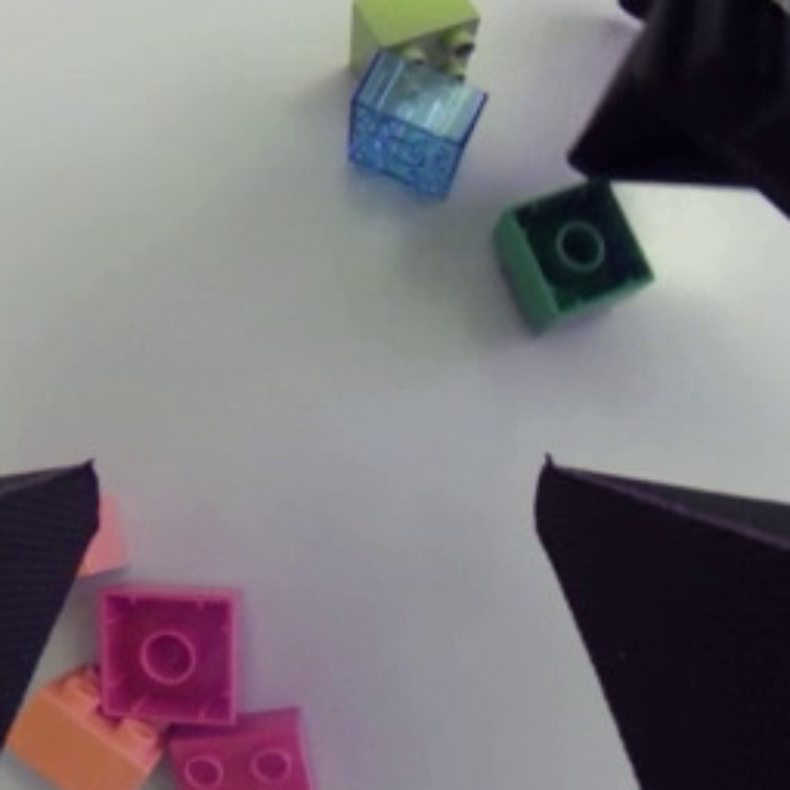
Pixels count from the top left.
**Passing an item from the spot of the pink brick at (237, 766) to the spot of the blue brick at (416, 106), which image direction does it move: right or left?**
right

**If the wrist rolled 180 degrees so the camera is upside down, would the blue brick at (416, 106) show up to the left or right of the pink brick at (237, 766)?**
left

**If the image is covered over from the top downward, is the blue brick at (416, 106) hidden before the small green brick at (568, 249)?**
yes

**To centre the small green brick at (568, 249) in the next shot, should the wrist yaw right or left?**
right

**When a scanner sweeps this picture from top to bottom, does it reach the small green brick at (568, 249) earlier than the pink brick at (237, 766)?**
yes

